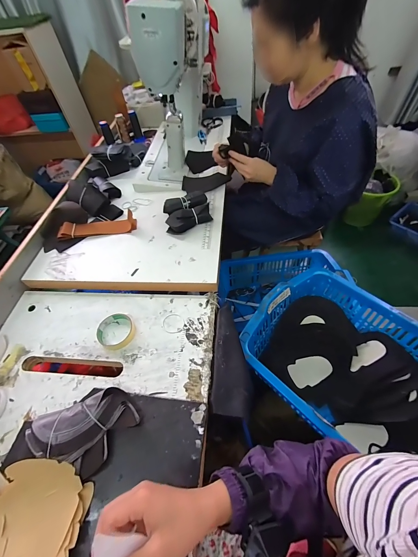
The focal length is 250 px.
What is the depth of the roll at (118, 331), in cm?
58.5
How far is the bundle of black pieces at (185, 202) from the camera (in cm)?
79.0
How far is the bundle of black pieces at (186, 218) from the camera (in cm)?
74.2
